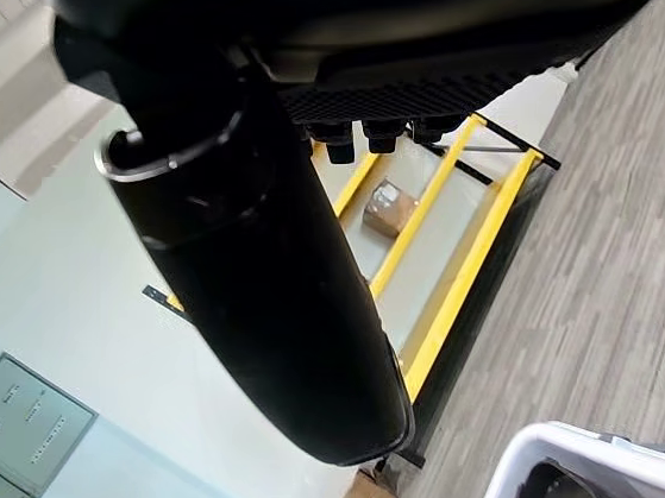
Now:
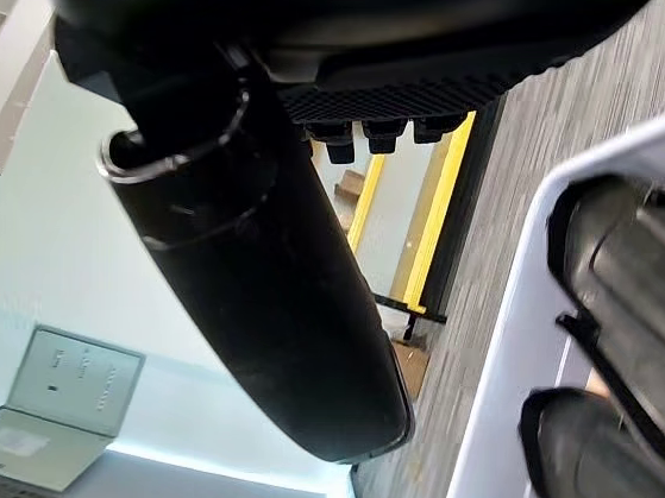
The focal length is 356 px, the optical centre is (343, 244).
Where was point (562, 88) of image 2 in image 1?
[578, 254]
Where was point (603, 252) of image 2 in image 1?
out of view
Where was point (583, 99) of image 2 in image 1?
[598, 274]
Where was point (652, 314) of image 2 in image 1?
out of view
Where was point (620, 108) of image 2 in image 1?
[634, 300]
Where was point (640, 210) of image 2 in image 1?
out of view
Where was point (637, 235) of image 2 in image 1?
out of view
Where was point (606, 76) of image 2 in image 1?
[623, 260]
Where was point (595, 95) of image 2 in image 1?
[610, 275]
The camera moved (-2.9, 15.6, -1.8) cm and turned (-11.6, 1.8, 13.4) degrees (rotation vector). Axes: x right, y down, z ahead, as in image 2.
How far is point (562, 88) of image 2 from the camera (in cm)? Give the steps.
Match in image 1: (578, 254)
Lens distortion: small
Corrected for the turn = (578, 254) rotated by (11.6, -1.8, -13.4) degrees = (557, 128)
Shift in y = 128 - 88 = 40 px
Pixels from centre = 128 - 244 = -116 px
Depth = (focal length × move down - pixels from centre × move ahead) / shift = (356 × 15.6 - (-116) × (-1.8)) / 40 = (5553.6 - 208.8) / 40 = 5344.8 / 40 = 133.6 cm
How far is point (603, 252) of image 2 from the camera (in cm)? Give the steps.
Match in image 1: out of view, so can't triangulate
Depth ≈ 30.9 cm
